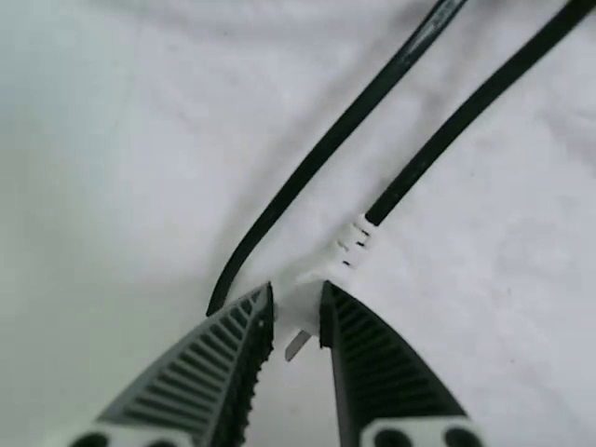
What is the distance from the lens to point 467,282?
13.5 centimetres

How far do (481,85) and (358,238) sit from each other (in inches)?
2.17

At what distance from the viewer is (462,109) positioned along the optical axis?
0.366ft

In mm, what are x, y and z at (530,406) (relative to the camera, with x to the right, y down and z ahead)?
(88, 69, 154)

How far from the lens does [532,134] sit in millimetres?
114

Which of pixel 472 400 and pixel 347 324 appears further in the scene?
pixel 472 400

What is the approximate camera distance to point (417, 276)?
0.137 metres

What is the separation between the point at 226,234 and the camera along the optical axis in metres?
0.141

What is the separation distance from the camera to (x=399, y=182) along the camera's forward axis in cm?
12.2

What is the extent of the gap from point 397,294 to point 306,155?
0.183 ft

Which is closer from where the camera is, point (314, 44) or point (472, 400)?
point (314, 44)

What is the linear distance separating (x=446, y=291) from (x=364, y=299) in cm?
2.6

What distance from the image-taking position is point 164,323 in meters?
0.158

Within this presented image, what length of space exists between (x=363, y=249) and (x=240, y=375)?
0.060 meters

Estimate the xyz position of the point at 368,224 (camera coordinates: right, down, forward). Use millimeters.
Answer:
(24, 2, 132)

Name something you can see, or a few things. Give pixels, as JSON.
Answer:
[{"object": "white plug", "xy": [304, 312]}, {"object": "metal prong", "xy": [295, 346]}, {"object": "white table", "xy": [112, 140]}]

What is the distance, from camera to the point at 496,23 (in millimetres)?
105
